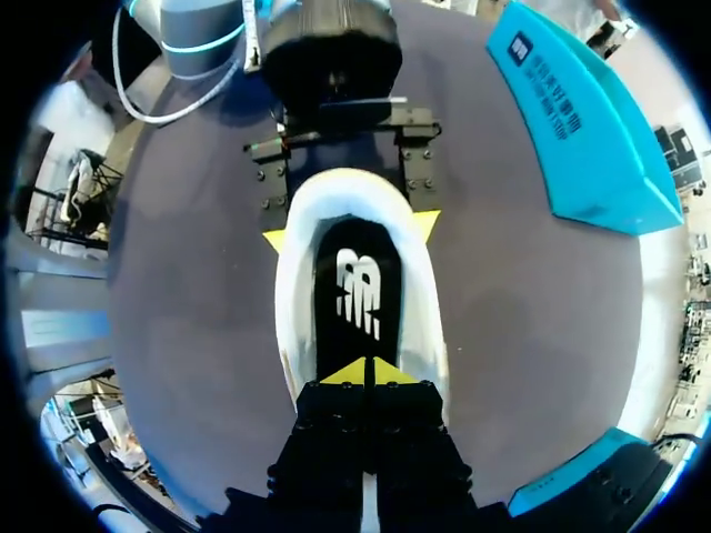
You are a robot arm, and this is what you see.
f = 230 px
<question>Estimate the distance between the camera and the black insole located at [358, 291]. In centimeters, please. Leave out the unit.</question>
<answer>14</answer>
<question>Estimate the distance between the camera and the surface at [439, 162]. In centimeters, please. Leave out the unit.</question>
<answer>21</answer>
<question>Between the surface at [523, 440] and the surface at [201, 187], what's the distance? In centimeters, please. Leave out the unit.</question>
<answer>49</answer>
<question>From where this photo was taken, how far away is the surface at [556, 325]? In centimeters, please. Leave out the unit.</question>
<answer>20</answer>
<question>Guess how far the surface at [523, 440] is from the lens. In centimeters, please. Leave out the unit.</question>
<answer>19</answer>
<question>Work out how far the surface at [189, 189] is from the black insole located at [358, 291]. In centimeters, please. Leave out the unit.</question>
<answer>24</answer>
